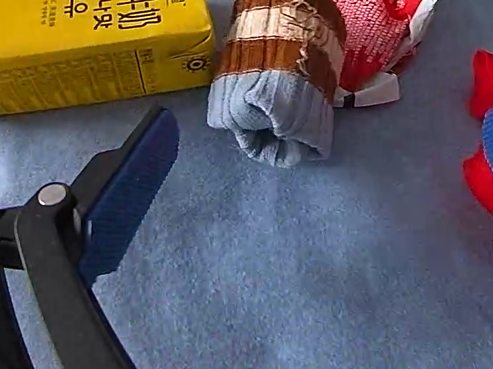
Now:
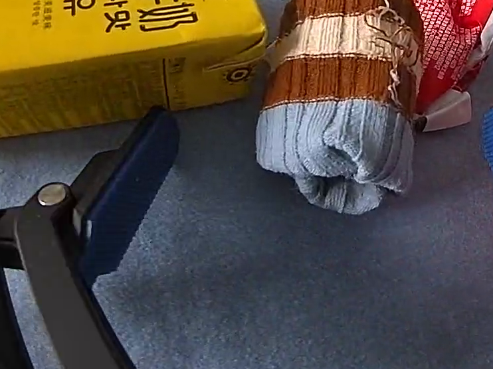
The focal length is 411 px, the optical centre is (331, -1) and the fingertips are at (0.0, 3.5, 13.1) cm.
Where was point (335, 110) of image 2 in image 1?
[257, 78]
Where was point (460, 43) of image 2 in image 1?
[389, 32]
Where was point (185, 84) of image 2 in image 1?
[155, 71]
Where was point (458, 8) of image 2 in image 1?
[395, 3]
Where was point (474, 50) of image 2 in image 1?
[404, 38]
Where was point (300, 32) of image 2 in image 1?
[239, 21]
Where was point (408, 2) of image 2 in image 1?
out of view
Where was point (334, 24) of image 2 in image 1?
[262, 14]
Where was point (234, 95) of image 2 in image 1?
[195, 83]
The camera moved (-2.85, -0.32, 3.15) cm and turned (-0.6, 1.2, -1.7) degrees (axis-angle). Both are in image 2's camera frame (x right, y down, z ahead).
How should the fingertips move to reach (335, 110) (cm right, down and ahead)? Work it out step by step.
Same point in image 1: (257, 78)
Lens distortion: small
With the camera's turn undone = (257, 78) rotated by (0.6, -1.2, 1.7) degrees = (246, 71)
Disparity in x = 246 - 335 = -89 px
Pixels from centre = 246 - 331 = -85 px
Depth = (focal length * move right - pixels from centre * move ahead) / disparity = (411 * (-2.85) - (-85) * 3.15) / (-89) = (-1171.35 - (-267.75)) / (-89) = -903.6 / (-89) = 10.2 cm
Right of the camera = (x - centre x) * depth / focal length = (335 - 331) * 10.2 / 411 = 0.1 cm
Down from the camera = (y - centre y) * depth / focal length = (110 - (-1)) * 10.2 / 411 = 2.8 cm
From the fingertips = (right, down, depth) - fingertips = (0.1, 2.8, 10.2) - (0.0, 3.5, 13.1) = (0.1, -0.7, -2.9) cm
Is that point where the fingertips would close? maybe
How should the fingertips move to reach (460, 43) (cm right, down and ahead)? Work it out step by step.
Same point in image 1: (389, 32)
Lens distortion: small
With the camera's turn undone = (389, 32) rotated by (0.6, -1.2, 1.7) degrees = (379, 29)
Disparity in x = 379 - 460 = -81 px
Pixels from centre = 379 - 331 = 48 px
Depth = (focal length * move right - pixels from centre * move ahead) / disparity = (411 * (-2.85) - 48 * 3.15) / (-81) = (-1171.35 - 151.2) / (-81) = -1322.55 / (-81) = 16.3 cm
Right of the camera ~ 5.4 cm
Down from the camera ~ 1.8 cm
From the fingertips = (right, down, depth) - fingertips = (5.4, 1.8, 16.3) - (0.0, 3.5, 13.1) = (5.4, -1.7, 3.2) cm
Is that point where the fingertips would close? no
